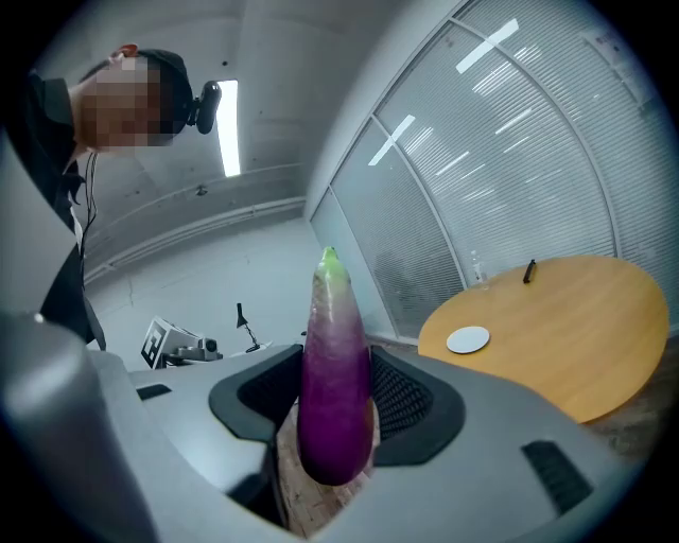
Input: What's the distance from my viewpoint to the eggplant at <335, 371>?
Output: Approximately 0.08 meters.
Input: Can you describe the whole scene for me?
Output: A gripper with dark textured pads is holding a purple eggplant upright in a white-walled room with blinds behind glass panels. To the right is a round wooden table with a white plate, a clear bottle and a dark pen-like object on it. A person in dark clothes and a cap, face pixelated, stands at the upper left.
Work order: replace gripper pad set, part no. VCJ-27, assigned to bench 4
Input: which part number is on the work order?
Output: The part number is VCJ-27.
Input: What's the 3D distance the surface at <371, 282> to the eggplant at <335, 371>?
Output: Approximately 2.13 meters.
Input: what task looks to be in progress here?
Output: The gripper seems to be picking up or moving an eggplant.
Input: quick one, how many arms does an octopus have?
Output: Eight arms
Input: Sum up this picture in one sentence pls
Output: It's a fisheye view of a gripper clasping an eggplant, with a round wooden table on the right and a person on the left.
